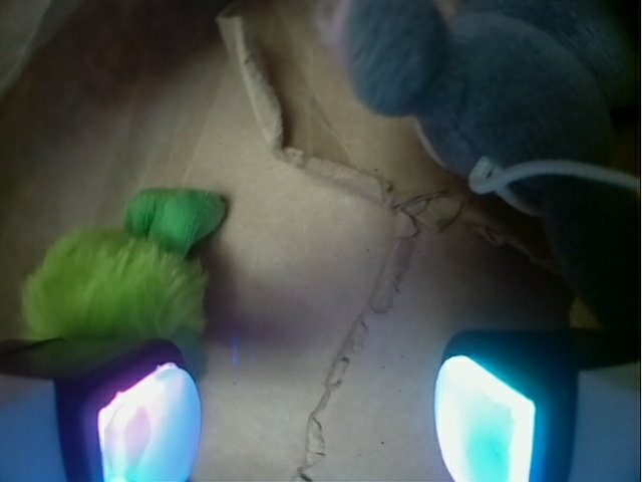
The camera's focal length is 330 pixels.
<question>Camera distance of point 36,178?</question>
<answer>Close to 8.5 cm.</answer>
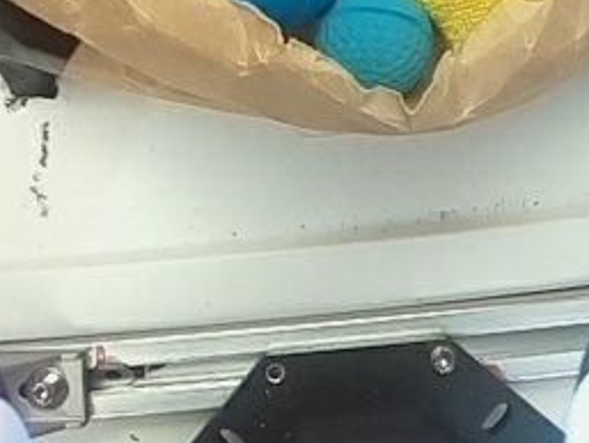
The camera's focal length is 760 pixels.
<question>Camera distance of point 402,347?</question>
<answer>Close to 28.0 cm.</answer>
